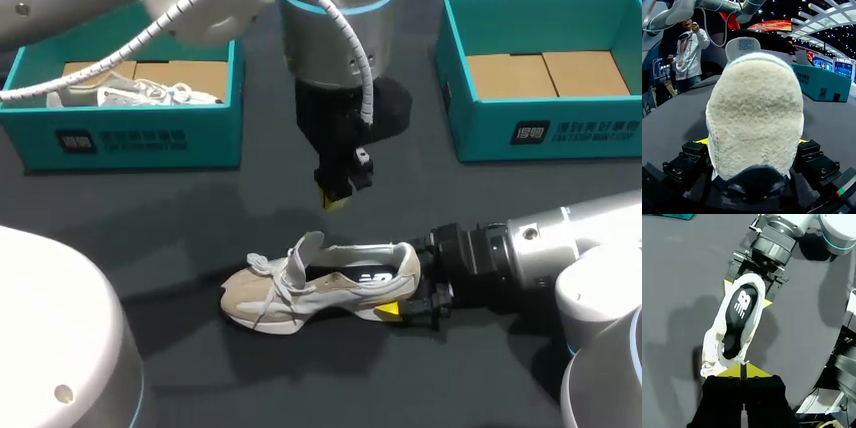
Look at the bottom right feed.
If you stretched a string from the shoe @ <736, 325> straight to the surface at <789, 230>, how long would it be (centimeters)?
24.2 centimeters.
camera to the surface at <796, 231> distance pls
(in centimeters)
20.7 centimeters.
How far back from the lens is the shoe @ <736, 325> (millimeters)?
317 millimeters.
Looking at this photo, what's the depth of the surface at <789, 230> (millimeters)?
208 millimeters.
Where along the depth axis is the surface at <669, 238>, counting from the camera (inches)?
11.9 inches.
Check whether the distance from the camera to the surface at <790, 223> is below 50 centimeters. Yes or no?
Yes.
